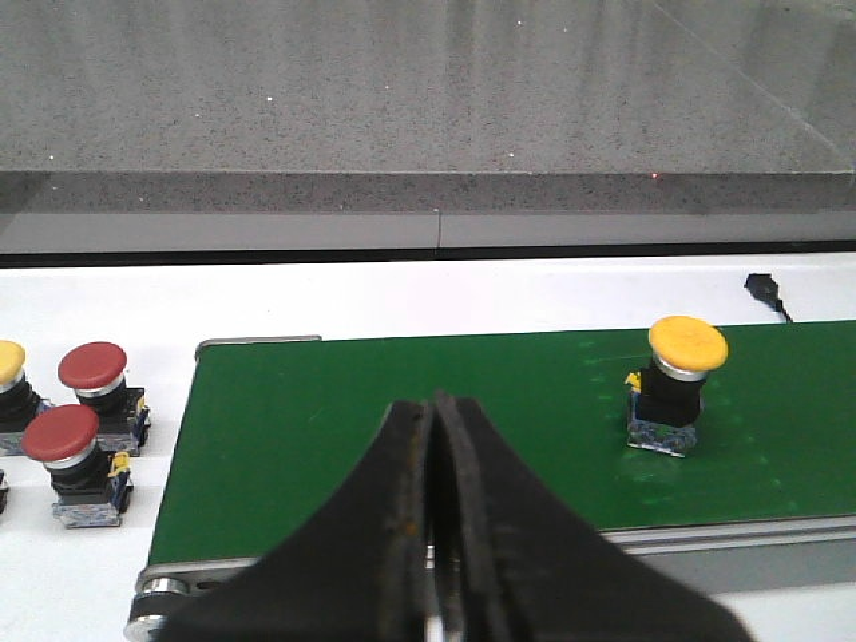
To set a cup down as far from the yellow button seen at x=685, y=341 as possible, which side of the image should it go on, right or left? -> Left.
Should a planner that only sees the right half of the picture be able to grasp the yellow button seen at x=685, y=341? -> Yes.
